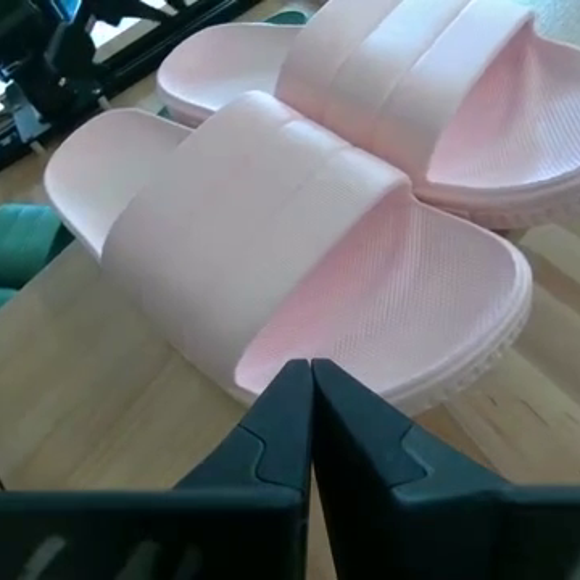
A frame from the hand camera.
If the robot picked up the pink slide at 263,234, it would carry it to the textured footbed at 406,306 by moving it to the right in the frame.
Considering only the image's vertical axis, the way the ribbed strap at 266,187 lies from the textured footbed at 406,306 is up.
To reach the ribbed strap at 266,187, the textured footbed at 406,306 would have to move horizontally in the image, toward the left.
